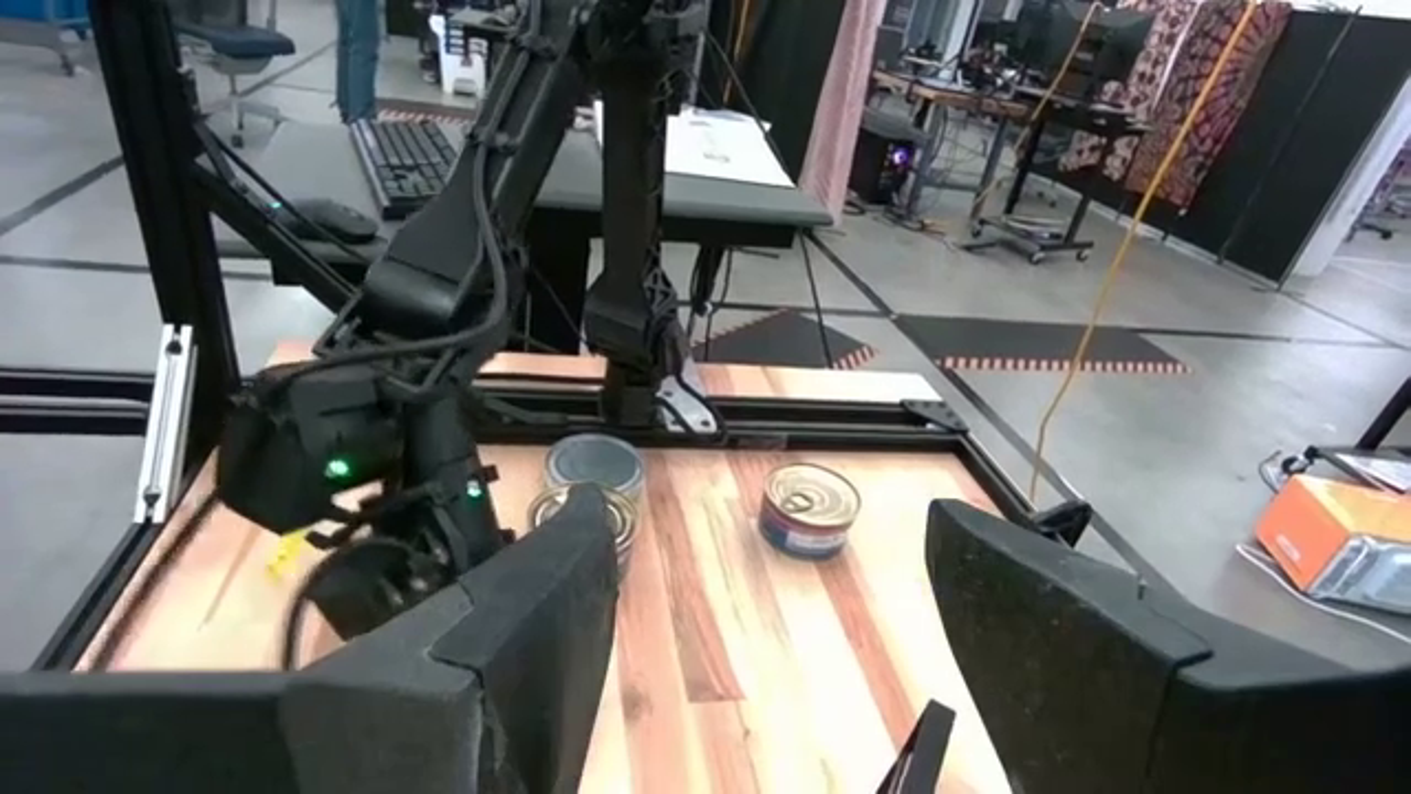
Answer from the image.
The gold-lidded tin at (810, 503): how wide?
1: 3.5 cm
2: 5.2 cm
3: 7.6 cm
3
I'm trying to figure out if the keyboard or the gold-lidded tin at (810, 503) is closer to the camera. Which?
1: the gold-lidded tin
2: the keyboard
1
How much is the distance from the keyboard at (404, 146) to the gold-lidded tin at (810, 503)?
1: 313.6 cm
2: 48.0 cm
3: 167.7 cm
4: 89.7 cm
4
